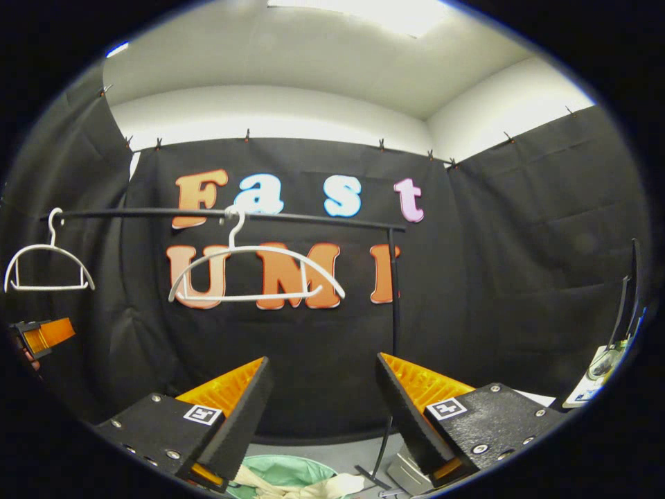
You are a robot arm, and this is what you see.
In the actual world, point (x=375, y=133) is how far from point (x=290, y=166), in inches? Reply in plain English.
The direct distance between point (x=375, y=133) and point (x=290, y=166) works out to 47.1in.
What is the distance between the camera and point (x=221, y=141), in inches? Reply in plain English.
Along the camera's viewing axis, point (x=221, y=141) is 38.0in out.
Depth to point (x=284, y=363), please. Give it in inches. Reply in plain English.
Measured from the camera, point (x=284, y=363) is 36.1in away.
